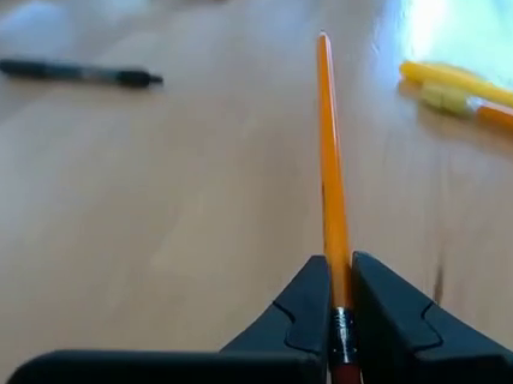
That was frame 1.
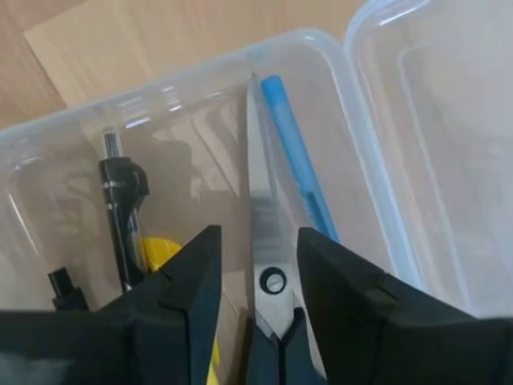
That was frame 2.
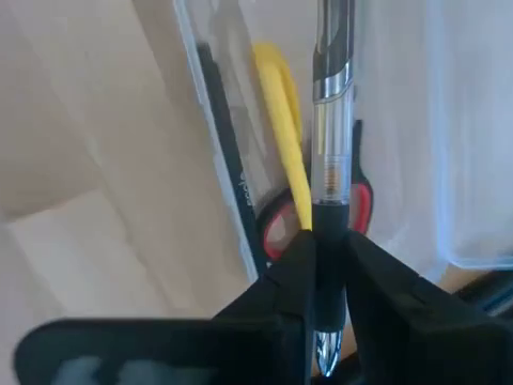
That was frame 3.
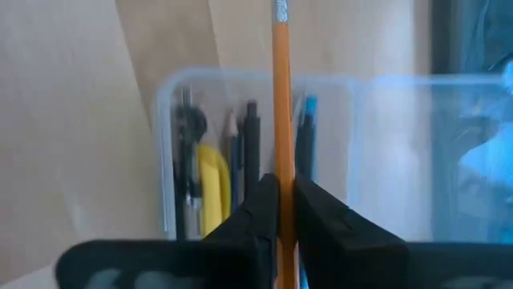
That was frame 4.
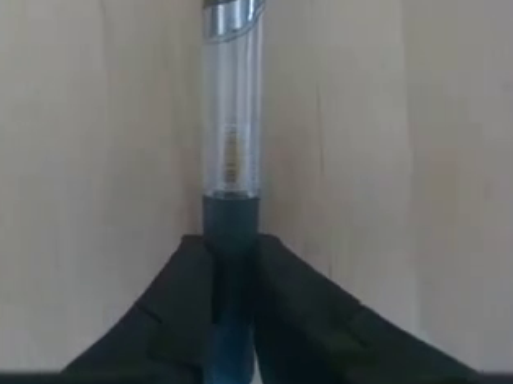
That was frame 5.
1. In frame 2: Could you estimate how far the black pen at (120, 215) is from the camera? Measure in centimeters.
The estimated depth of the black pen at (120, 215) from the camera is 12 centimetres.
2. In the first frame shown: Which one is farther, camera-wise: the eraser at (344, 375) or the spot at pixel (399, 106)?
Comparing the eraser at (344, 375) with the spot at pixel (399, 106), the object at greater depth is the spot at pixel (399, 106).
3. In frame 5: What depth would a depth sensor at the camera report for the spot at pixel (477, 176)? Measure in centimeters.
The camera is separated from the spot at pixel (477, 176) by 11 centimetres.
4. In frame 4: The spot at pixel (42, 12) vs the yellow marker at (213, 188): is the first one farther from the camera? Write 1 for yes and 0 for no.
0
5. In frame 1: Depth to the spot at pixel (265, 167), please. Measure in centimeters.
The spot at pixel (265, 167) has a depth from the camera of 19 centimetres.
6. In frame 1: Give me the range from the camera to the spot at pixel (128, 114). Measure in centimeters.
The spot at pixel (128, 114) appears at a camera distance of 24 centimetres.
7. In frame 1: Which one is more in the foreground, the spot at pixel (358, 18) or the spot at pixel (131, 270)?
Of the spot at pixel (358, 18) and the spot at pixel (131, 270), nearest the camera position is the spot at pixel (131, 270).
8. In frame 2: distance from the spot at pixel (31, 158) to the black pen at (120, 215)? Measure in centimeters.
The Euclidean distance from the spot at pixel (31, 158) to the black pen at (120, 215) measures 4 centimetres.
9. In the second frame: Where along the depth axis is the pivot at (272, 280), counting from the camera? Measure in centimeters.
The photo places the pivot at (272, 280) at a depth of 14 centimetres.
